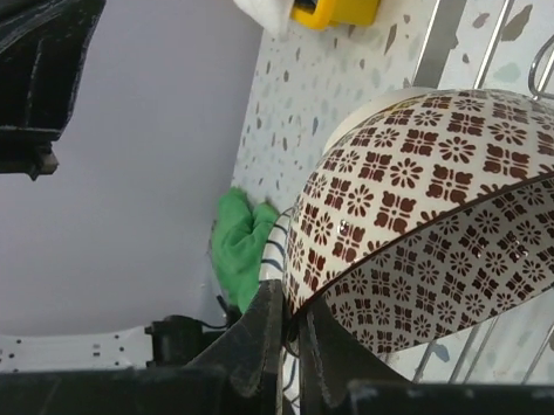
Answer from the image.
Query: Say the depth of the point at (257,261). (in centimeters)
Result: The depth is 58.3 centimeters.
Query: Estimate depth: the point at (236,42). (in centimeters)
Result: Depth: 74.9 centimeters.
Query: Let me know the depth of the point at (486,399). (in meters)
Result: Somewhere near 0.031 meters.
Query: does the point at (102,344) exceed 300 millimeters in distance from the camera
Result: yes
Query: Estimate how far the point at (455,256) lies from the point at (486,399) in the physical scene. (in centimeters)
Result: Roughly 16.4 centimeters.
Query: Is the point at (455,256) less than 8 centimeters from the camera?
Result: no
